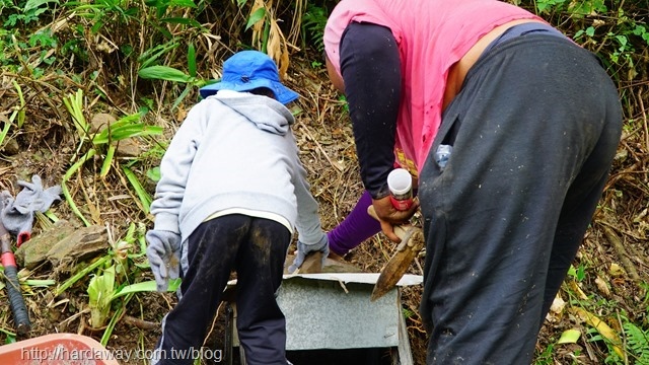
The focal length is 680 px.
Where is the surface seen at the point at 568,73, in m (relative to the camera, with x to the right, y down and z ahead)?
(0.58, -0.26, 1.60)

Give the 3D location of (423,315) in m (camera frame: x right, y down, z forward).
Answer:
(0.28, 0.38, 1.93)

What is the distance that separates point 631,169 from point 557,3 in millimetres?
1088

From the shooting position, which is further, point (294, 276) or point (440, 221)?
point (294, 276)

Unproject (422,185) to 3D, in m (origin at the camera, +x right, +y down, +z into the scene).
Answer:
(0.25, 0.01, 1.74)

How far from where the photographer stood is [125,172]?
342cm

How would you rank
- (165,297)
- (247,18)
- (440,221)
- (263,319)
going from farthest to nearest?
1. (247,18)
2. (165,297)
3. (263,319)
4. (440,221)

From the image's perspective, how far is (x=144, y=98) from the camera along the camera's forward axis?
3.85m

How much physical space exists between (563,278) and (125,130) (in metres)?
2.22

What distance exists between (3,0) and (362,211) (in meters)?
2.52

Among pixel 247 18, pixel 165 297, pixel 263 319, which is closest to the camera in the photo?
pixel 263 319

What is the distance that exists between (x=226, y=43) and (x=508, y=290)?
3.02 metres

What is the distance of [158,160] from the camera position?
3.52 metres

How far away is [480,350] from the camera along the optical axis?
1646 millimetres

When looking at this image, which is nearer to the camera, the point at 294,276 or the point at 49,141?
the point at 294,276

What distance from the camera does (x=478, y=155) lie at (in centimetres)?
161

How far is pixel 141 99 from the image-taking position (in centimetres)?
385

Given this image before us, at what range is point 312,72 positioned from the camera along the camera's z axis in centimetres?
432

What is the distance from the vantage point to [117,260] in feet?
9.62

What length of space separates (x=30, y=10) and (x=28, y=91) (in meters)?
0.69

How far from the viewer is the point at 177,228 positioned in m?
2.48

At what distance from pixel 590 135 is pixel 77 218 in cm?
242

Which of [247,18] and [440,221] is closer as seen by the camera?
[440,221]
